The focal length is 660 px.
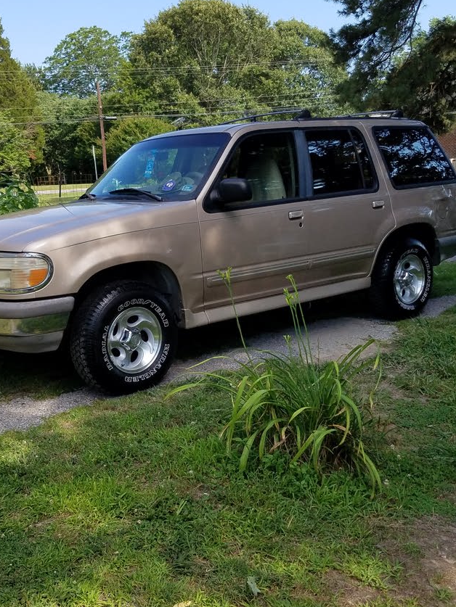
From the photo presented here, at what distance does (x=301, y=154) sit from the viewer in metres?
5.76

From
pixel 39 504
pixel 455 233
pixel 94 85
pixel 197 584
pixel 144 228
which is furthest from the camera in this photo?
pixel 94 85

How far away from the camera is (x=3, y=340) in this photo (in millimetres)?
4340

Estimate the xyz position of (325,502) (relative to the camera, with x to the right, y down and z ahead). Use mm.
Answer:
(442, 905, 3092)

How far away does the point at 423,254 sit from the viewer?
22.1ft

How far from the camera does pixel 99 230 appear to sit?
4.50 m

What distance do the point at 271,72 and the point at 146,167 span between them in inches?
2289

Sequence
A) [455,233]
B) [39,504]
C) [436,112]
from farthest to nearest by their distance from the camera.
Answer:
1. [436,112]
2. [455,233]
3. [39,504]

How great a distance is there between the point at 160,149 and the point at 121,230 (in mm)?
1413

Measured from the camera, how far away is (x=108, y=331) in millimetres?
4504

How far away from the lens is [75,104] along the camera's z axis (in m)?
64.5

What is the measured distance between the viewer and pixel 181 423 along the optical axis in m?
4.07

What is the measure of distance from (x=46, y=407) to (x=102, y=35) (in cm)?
7653

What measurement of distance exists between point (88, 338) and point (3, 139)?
108 ft

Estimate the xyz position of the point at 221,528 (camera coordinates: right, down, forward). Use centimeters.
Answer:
(-3, 97, 291)

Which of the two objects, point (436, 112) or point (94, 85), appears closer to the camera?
point (436, 112)

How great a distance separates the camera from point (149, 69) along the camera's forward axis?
56841mm

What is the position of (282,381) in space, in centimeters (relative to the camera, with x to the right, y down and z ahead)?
(28, 40, 345)

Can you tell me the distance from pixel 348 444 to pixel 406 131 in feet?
14.3

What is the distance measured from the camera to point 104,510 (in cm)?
308

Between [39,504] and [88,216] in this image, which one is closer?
[39,504]

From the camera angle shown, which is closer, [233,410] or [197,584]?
[197,584]

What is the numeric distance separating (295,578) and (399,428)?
60.7 inches
